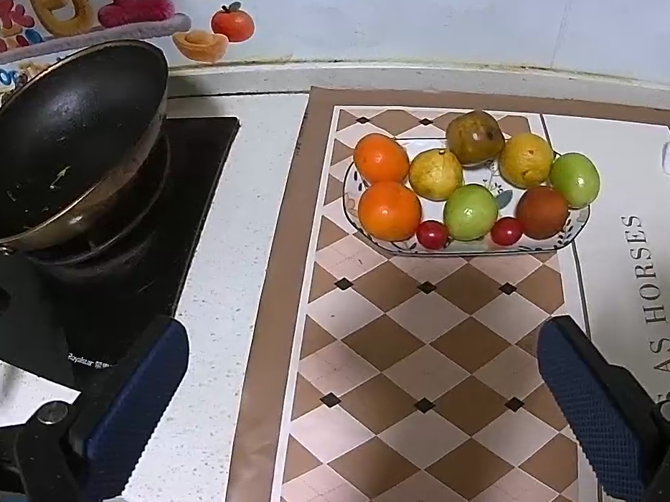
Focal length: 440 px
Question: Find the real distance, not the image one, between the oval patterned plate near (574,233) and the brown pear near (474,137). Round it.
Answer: 15 cm

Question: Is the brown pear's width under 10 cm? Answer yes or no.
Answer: yes

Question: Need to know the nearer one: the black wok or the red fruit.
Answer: the red fruit

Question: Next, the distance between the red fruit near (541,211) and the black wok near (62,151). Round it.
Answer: 58 cm

